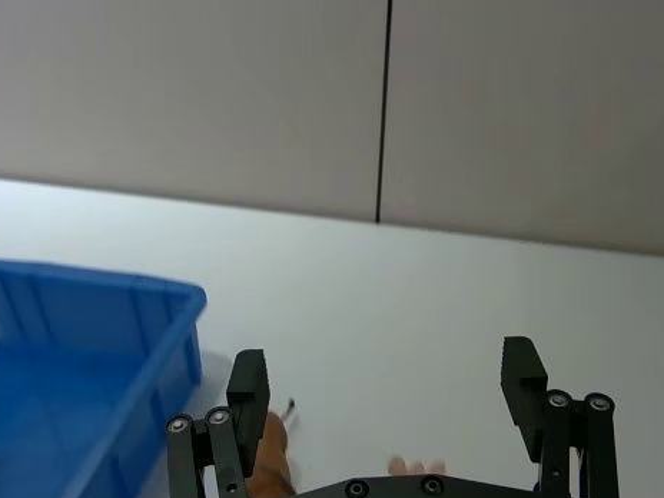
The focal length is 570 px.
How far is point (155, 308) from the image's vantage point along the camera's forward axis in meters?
0.396

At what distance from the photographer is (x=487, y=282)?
516mm

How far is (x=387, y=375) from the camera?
1.394 feet

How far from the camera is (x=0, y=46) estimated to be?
1.923ft

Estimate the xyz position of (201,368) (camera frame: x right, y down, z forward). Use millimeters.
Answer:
(-92, 84, 412)

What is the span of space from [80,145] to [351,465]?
1.540 feet

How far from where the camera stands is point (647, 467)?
1.175 ft

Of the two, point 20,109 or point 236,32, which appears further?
point 20,109

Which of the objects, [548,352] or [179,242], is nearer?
[548,352]

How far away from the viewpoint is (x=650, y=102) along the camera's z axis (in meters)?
0.474

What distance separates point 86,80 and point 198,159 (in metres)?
0.137

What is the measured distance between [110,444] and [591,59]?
0.459 meters

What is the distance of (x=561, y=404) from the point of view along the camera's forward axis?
148 millimetres

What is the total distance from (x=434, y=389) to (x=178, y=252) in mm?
279

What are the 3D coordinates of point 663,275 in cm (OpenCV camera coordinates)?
(32.1, 2.6, 52.6)

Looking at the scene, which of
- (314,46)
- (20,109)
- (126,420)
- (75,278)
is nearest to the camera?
(126,420)

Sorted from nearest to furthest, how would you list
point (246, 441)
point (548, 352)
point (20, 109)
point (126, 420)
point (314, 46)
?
point (246, 441) < point (126, 420) < point (548, 352) < point (314, 46) < point (20, 109)

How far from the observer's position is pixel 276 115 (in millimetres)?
563

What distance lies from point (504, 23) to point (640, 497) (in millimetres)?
372

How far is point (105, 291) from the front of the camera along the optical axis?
0.396 metres

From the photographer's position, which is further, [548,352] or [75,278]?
[548,352]

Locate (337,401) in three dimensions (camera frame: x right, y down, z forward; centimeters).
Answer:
(0.4, 10.7, 40.4)

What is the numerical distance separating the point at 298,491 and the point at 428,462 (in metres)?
0.083
